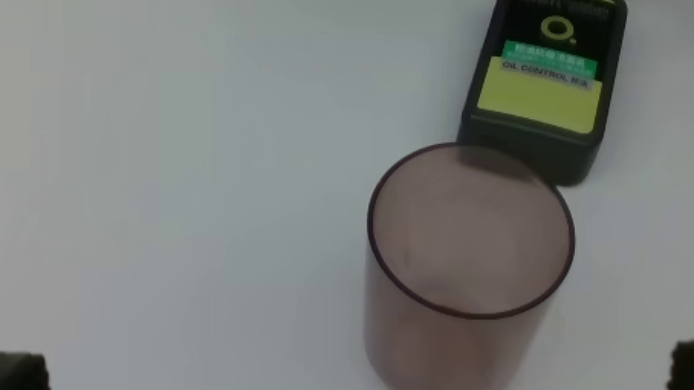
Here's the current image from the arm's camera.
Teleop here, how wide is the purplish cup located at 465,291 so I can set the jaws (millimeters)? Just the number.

63

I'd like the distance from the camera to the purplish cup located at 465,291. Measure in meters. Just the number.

0.390

